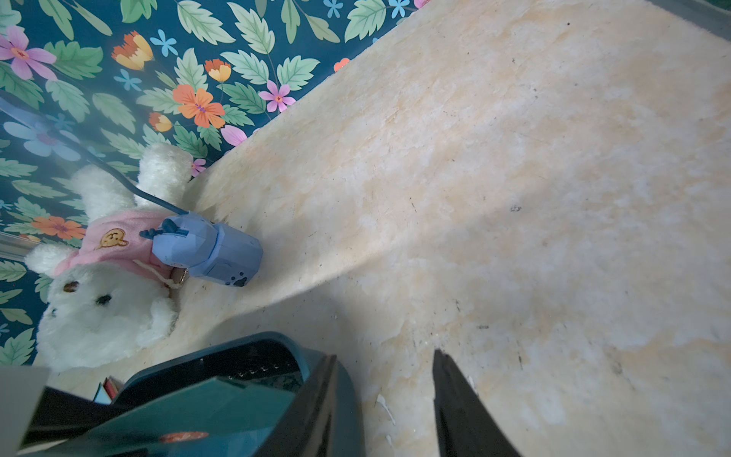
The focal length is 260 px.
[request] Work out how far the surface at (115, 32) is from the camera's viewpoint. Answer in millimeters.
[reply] The camera sees the surface at (115, 32) at a depth of 362 mm.
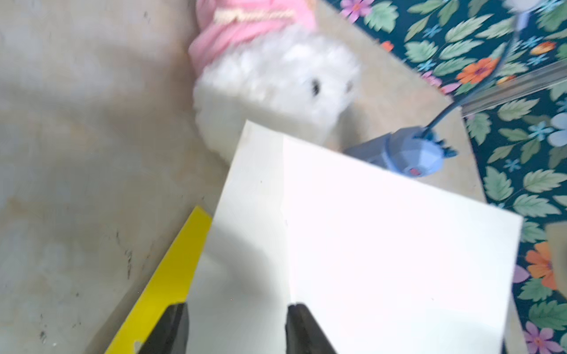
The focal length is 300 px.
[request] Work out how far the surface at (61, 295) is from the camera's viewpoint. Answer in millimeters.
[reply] The camera sees the surface at (61, 295) at a depth of 161 mm.
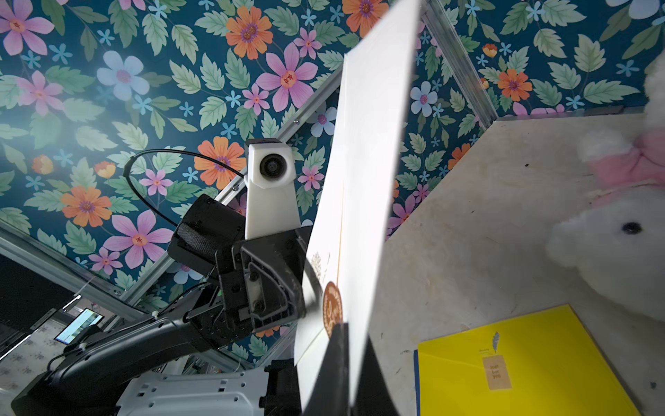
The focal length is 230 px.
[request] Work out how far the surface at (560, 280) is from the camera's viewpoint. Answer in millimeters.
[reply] The camera sees the surface at (560, 280) at a depth of 322 mm.
